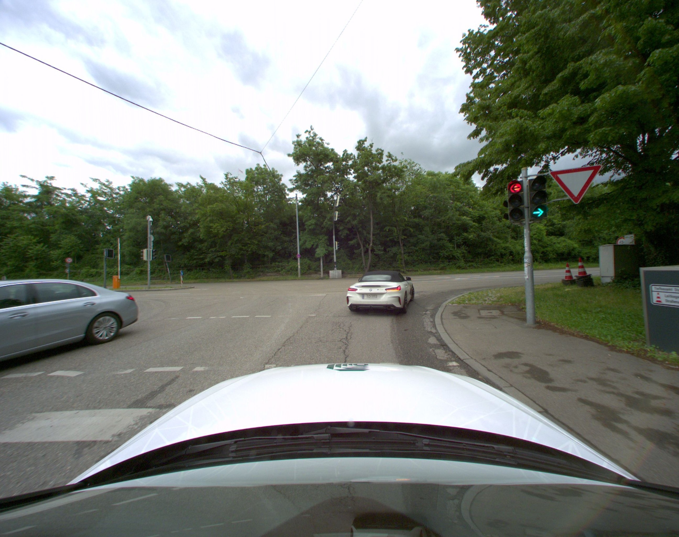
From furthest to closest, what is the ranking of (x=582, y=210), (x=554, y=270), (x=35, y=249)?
(x=35, y=249), (x=554, y=270), (x=582, y=210)

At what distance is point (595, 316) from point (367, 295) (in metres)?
5.23

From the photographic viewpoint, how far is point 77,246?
32.2 metres

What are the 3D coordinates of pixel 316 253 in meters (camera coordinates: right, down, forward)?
(-3.43, -1.57, 31.26)

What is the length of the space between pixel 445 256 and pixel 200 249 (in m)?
33.6

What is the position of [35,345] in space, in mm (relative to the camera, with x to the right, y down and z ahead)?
(-5217, 1318, 4295)

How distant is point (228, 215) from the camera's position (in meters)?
30.1

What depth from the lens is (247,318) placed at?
7.65m

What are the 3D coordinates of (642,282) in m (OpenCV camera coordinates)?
(4.53, 0.23, 3.85)

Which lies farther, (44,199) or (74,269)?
(44,199)

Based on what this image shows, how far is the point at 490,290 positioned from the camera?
11951 millimetres

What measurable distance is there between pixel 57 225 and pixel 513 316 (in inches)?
1919

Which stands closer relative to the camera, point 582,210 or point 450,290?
point 582,210

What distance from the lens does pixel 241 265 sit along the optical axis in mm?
32440

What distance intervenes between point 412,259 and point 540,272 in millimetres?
12855

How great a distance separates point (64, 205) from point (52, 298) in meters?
41.6

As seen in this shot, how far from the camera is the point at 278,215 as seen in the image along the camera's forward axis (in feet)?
109

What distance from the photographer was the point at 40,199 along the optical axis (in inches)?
1379

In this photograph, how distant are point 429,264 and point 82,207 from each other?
4721cm

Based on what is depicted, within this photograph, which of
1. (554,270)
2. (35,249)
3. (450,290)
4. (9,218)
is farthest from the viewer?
(9,218)

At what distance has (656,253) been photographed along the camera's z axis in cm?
921

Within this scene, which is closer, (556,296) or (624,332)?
(624,332)

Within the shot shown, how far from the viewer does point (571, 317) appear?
574 centimetres
